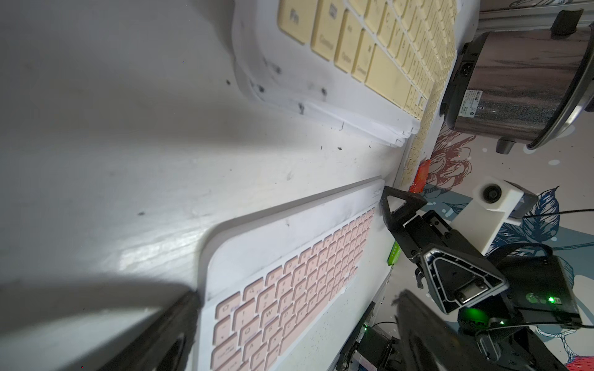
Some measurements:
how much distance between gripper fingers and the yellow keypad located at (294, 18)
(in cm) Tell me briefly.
About 10.0 centimeters straight-line.
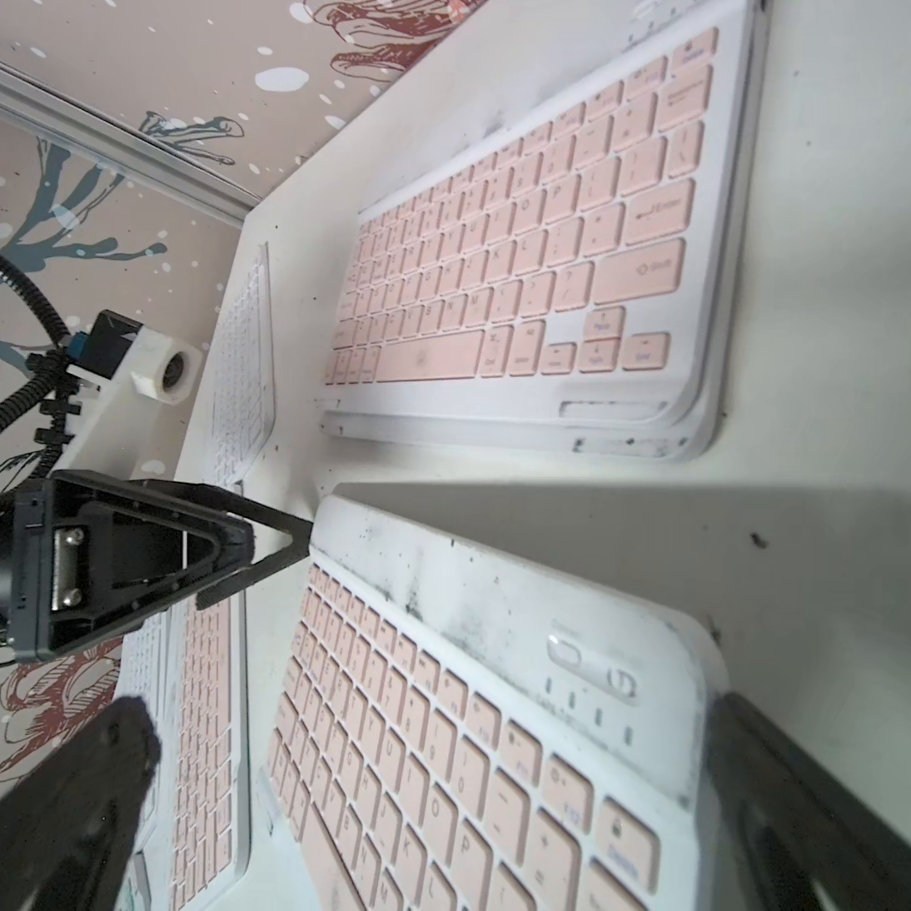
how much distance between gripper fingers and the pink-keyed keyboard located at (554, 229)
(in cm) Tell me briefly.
About 16.1 centimeters straight-line.
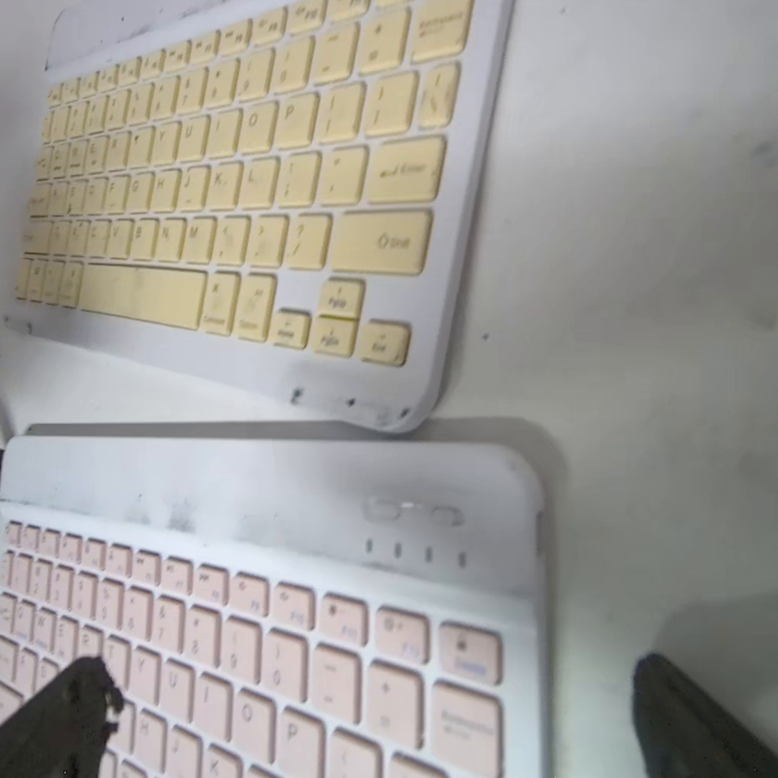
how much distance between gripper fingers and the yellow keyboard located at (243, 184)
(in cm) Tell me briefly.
About 13.9 centimeters straight-line.
